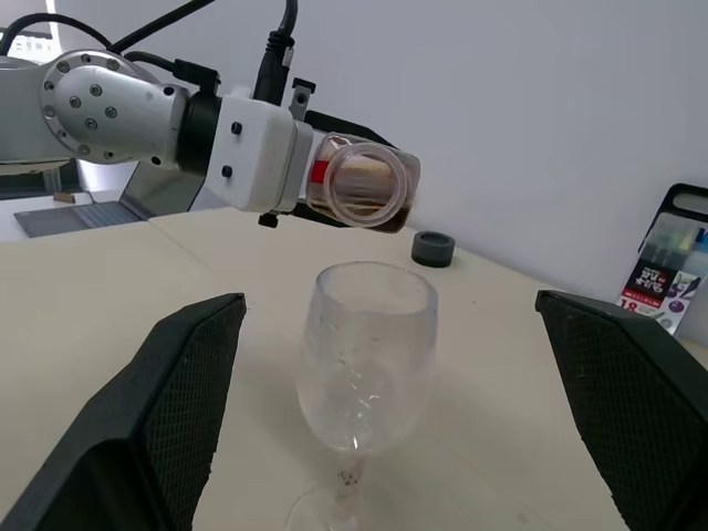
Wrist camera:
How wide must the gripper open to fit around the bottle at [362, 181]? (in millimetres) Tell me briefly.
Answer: The span of the bottle at [362, 181] from edge to edge is 49 mm.
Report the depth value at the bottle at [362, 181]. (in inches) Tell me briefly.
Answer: The distance from the camera to the bottle at [362, 181] is 7.8 in.
